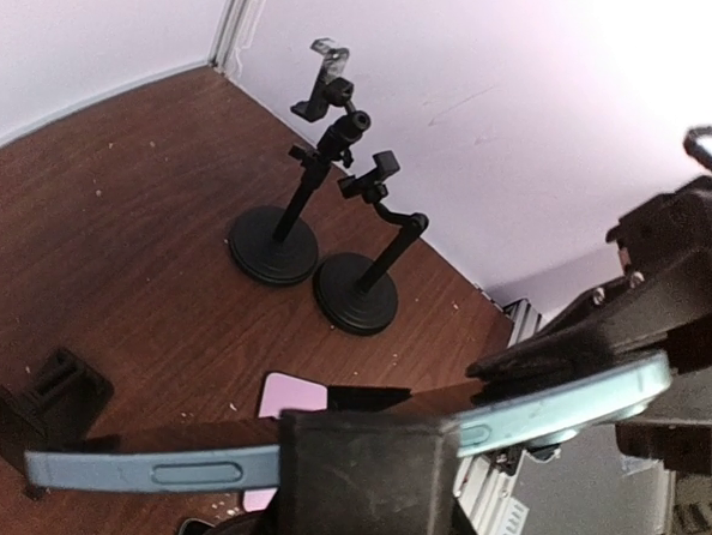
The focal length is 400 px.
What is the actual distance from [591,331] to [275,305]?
1.268 feet

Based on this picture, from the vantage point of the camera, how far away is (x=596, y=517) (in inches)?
18.56

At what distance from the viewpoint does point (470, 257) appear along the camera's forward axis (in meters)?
0.679

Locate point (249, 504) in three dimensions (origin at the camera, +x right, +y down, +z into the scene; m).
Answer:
(-0.096, 0.213, 0.313)

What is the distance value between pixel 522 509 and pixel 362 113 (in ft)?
1.649

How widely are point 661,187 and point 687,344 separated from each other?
51.2 cm

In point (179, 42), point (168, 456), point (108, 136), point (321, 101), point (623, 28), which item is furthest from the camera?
point (179, 42)

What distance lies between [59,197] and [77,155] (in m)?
0.074

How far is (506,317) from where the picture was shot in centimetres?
62.2

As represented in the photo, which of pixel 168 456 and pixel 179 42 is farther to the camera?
pixel 179 42

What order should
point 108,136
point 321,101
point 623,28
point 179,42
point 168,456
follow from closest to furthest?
point 168,456 → point 321,101 → point 623,28 → point 108,136 → point 179,42

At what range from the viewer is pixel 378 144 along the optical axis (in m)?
0.649

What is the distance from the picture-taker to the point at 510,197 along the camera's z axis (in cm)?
58.9

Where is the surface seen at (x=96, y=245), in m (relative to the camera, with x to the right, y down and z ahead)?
(-0.284, -0.026, 0.379)

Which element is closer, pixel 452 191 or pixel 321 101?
pixel 321 101

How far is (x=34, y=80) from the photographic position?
0.375 m

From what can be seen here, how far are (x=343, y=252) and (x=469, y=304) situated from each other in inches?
8.63

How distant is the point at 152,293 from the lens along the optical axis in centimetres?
38.5

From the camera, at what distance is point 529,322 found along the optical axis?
0.645m

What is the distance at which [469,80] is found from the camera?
0.523 meters

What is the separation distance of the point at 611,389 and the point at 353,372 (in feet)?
1.309

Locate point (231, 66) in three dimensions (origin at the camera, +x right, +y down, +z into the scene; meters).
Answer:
(-0.237, -0.385, 0.684)
